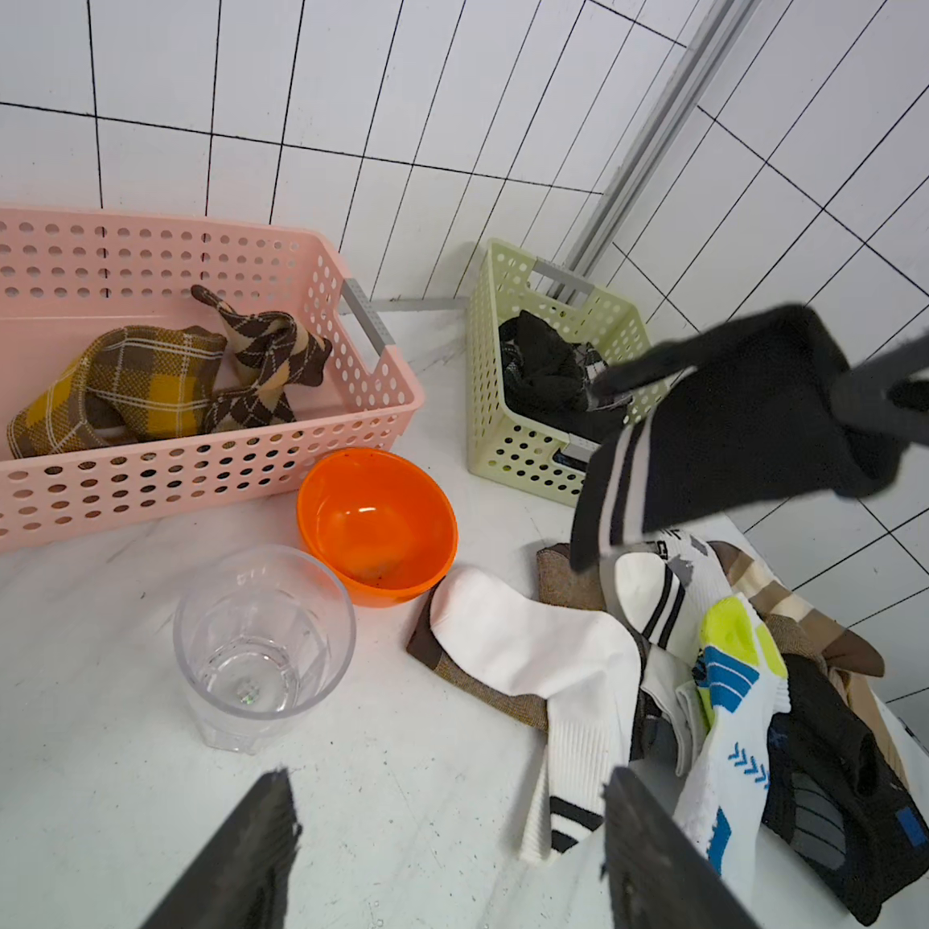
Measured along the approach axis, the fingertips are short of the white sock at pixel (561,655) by 0.22 m.
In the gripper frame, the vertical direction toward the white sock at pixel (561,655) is down.
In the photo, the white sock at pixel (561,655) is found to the right of the gripper.
